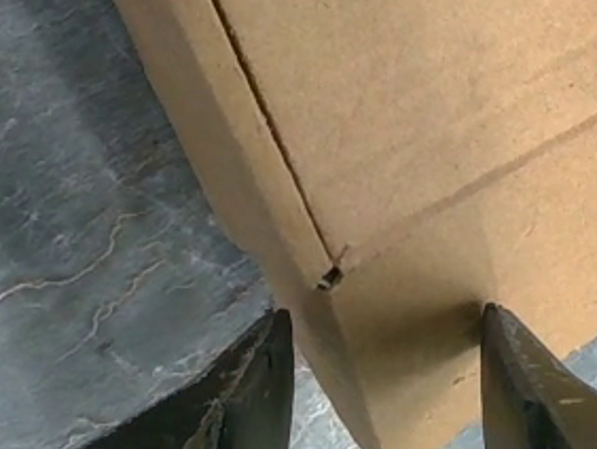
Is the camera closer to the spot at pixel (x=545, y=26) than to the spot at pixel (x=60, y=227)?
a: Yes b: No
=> a
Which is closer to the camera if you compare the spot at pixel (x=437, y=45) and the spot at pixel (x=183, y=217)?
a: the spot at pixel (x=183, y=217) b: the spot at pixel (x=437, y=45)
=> b
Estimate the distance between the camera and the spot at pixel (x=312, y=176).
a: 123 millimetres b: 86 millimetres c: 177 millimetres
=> a
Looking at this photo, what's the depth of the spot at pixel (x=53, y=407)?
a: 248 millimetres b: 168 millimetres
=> b
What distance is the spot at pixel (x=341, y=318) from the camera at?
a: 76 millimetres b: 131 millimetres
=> b
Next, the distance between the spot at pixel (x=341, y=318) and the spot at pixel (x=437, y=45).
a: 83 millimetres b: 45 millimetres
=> b
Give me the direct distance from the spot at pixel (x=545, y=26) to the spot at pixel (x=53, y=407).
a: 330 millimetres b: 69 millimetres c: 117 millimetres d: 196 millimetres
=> c
